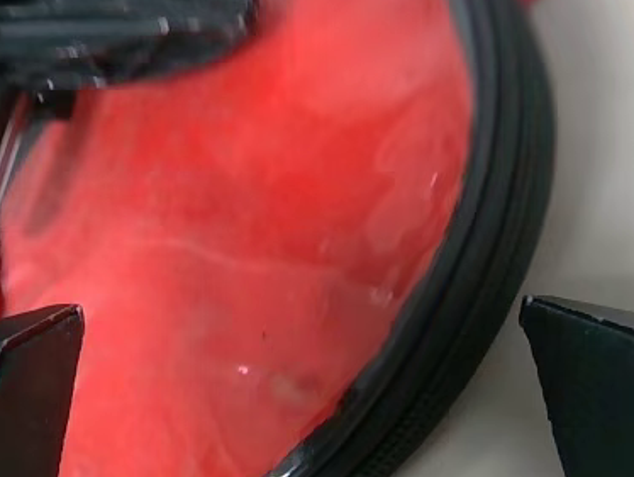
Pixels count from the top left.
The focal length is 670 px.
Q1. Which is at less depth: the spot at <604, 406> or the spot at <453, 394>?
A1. The spot at <604, 406>.

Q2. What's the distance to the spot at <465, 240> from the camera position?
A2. Roughly 10.7 cm.

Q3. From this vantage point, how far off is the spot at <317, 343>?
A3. Roughly 11.9 cm.

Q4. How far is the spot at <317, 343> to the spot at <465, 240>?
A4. Roughly 3.1 cm.

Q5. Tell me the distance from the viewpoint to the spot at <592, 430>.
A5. Roughly 8.8 cm.

